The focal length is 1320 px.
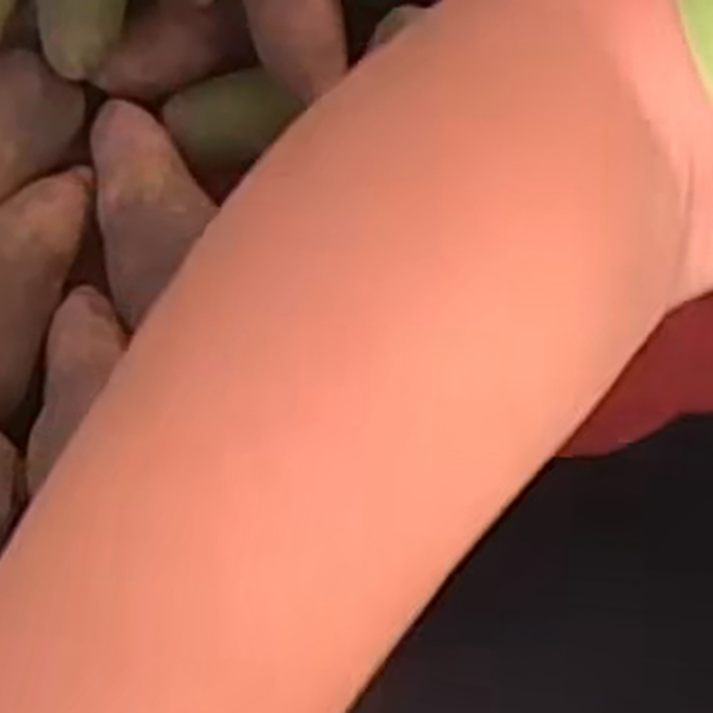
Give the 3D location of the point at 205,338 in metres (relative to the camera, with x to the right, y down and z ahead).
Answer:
(-0.023, -0.003, 0.198)

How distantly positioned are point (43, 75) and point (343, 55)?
0.177 m

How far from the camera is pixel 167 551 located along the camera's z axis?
183 millimetres

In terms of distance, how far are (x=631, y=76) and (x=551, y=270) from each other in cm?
3.1

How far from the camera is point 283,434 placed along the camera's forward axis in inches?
7.31

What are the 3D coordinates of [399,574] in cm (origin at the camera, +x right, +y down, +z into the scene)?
(0.6, 3.3, 19.9)

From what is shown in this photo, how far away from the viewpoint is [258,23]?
0.757 m

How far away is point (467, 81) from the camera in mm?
197

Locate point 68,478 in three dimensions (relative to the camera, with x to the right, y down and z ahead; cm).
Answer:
(-4.3, 1.8, 19.6)

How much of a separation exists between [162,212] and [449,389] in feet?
1.799

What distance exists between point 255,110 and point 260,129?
0.49 inches

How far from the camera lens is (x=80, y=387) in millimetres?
701

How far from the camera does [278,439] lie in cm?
18.5

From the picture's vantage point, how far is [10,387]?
699 millimetres

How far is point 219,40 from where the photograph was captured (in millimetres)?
817

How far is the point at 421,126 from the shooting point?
19.6 centimetres
